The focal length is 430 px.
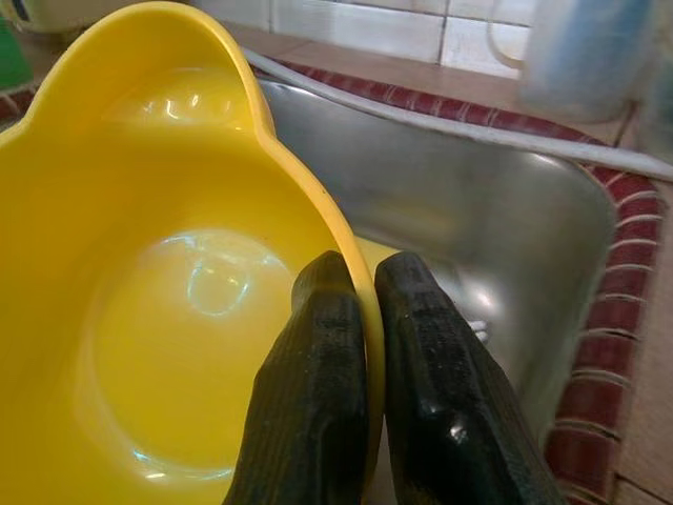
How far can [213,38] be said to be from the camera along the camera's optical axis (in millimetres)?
95

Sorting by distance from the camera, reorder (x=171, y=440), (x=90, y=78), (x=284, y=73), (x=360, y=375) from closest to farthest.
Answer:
(x=360, y=375) → (x=90, y=78) → (x=171, y=440) → (x=284, y=73)

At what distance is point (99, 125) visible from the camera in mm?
125

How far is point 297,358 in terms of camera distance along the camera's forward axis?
0.062 m

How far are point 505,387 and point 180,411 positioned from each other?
0.112 meters

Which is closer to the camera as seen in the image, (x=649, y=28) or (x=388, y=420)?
(x=388, y=420)

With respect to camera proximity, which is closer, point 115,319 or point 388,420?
point 388,420

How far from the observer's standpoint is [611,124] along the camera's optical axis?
24.9 cm

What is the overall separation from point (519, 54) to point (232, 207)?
27.5 cm

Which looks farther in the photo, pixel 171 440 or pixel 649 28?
pixel 649 28

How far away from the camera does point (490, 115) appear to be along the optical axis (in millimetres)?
276

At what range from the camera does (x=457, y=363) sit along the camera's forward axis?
6.1 centimetres

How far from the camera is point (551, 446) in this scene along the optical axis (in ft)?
0.399

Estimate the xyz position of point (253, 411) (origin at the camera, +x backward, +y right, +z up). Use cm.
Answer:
(-6.1, -1.2, -2.4)

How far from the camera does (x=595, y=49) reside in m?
0.238

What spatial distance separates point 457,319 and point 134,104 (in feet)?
0.359

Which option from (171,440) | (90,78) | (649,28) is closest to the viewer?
(90,78)

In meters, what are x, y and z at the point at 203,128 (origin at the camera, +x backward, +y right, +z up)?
(-0.124, -0.039, 0.035)

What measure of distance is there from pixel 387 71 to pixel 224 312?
10.68 inches

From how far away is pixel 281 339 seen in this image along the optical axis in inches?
2.70

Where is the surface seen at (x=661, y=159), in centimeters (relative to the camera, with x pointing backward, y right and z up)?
(-20.9, 16.1, 4.3)

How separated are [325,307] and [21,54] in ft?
1.303

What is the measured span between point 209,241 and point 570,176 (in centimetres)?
20.4
